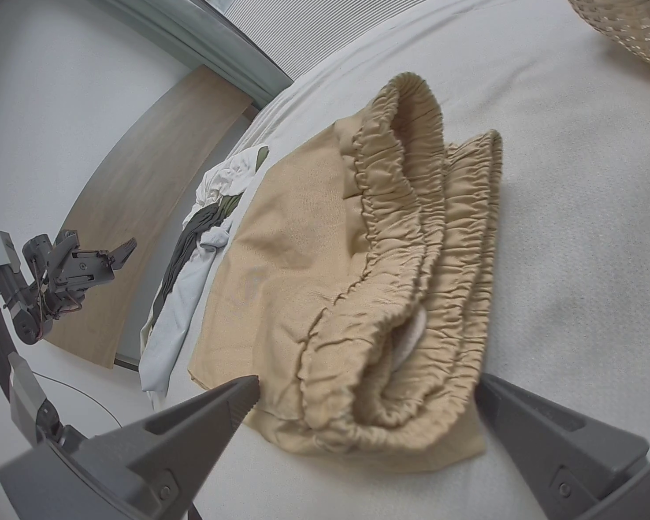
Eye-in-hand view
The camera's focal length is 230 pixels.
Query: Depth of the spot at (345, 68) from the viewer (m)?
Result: 0.428 m.
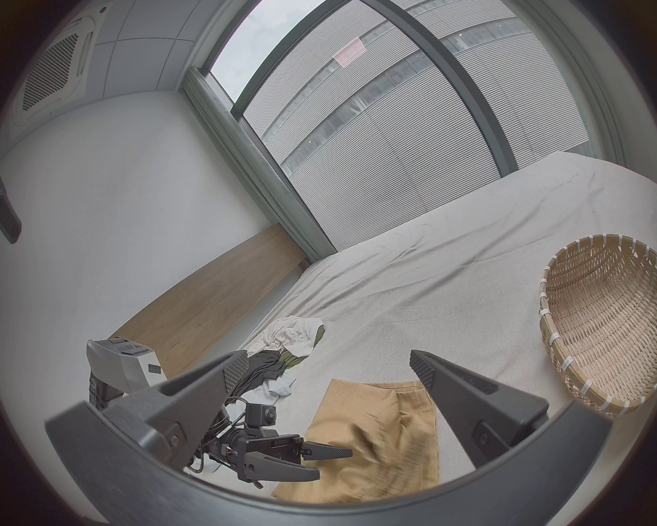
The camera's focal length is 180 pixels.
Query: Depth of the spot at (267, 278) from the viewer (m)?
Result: 1.222 m.
